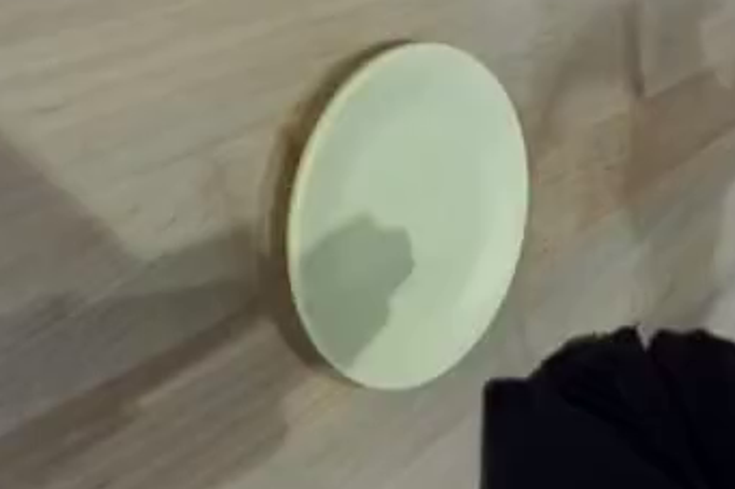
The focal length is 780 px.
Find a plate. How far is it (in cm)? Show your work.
Pixel: (412, 175)
Opposite edges: (373, 387), (441, 46)
Apparent span = √((441 - 373)² + (387 - 46)²) = 348 px
Real span ≈ 11.4 cm
Depth = focal length × real span / apparent span = 780 × 11.4 / 348 = 25.6 cm
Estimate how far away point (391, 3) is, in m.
0.242
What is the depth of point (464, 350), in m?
0.295
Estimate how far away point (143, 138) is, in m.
0.190
